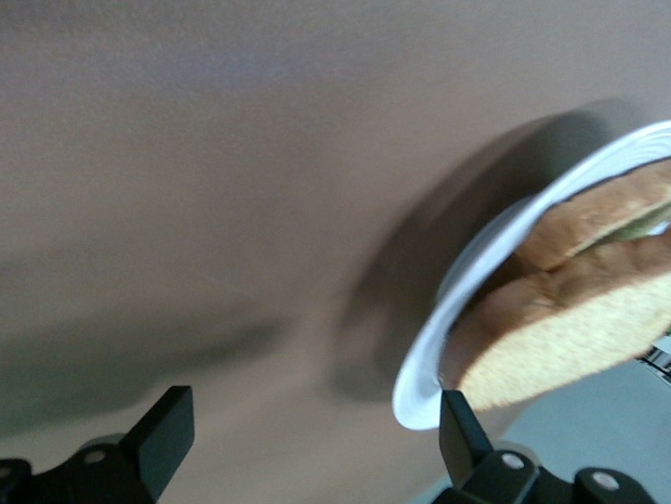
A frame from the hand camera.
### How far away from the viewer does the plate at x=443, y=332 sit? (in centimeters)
Around 19.6 centimeters.

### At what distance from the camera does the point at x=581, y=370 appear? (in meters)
Estimated at 0.237 meters.

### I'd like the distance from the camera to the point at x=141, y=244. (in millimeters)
Around 120 millimeters.

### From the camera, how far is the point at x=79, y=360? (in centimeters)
Its depth is about 13.4 centimeters.

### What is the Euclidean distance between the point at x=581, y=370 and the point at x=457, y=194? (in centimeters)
13.9 centimeters or so.

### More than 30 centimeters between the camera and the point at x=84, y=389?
no

